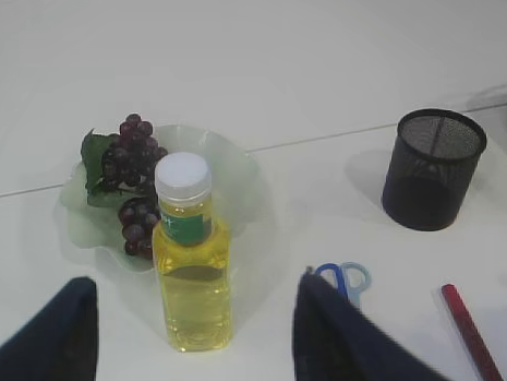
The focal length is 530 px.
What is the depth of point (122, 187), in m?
0.595
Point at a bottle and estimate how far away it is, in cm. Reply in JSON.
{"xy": [191, 238], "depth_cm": 39.8}
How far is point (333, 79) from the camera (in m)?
0.793
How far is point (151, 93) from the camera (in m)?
0.800
